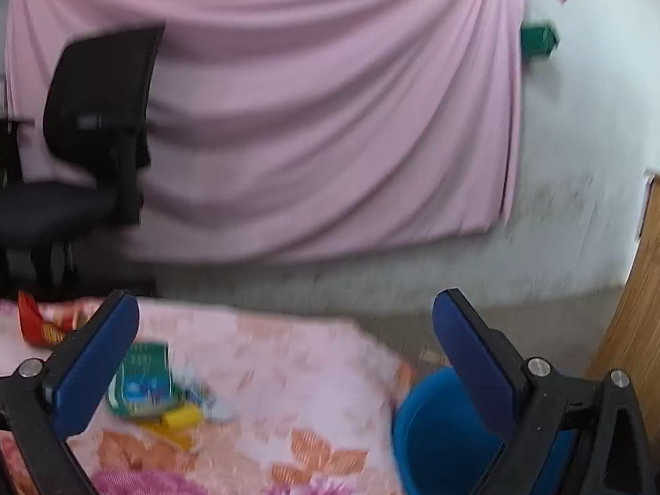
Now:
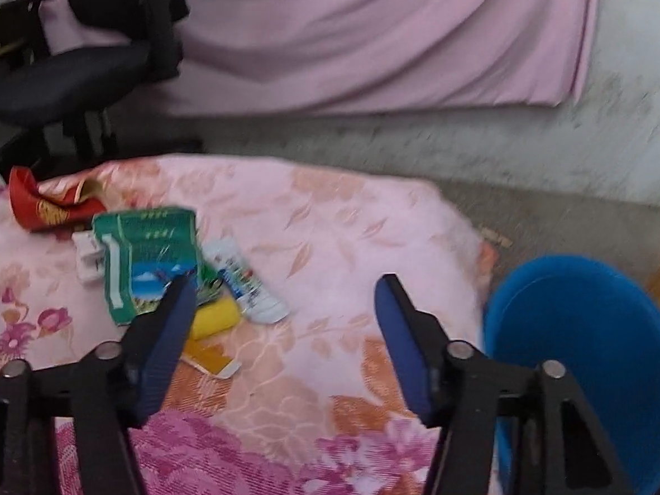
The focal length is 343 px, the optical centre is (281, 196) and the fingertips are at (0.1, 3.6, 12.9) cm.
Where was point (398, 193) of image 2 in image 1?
[321, 332]
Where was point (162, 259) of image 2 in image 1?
[145, 376]
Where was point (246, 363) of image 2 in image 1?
[208, 444]
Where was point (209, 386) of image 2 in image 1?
[183, 458]
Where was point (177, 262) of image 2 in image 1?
[155, 378]
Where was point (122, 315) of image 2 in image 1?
[119, 413]
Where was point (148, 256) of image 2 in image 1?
[135, 374]
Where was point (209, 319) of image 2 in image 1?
[179, 418]
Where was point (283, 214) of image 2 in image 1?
[231, 350]
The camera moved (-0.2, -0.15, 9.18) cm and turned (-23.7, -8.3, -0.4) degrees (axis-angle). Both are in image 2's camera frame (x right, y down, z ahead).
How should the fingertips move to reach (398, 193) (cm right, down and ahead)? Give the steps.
Same point in image 1: (321, 332)
Lens distortion: too large to triangulate
Estimated depth ≈ 27.7 cm
Right of the camera ≈ 9.9 cm
Down from the camera ≈ -0.3 cm
From the fingertips = (right, down, depth) − fingertips = (9.9, -0.3, 27.7) − (0.1, 3.6, 12.9) = (9.8, -3.9, 14.8) cm
Between the fingers? no
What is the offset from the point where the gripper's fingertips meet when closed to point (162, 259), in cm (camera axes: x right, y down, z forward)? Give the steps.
Same point in image 1: (145, 376)
Lens distortion: too large to triangulate
Estimated depth ≈ 18.8 cm
Right of the camera ≈ -6.9 cm
Down from the camera ≈ 3.7 cm
From the fingertips = (right, down, depth) − fingertips = (-6.9, 3.7, 18.8) − (0.1, 3.6, 12.9) = (-7.0, 0.1, 5.9) cm
Between the fingers? no
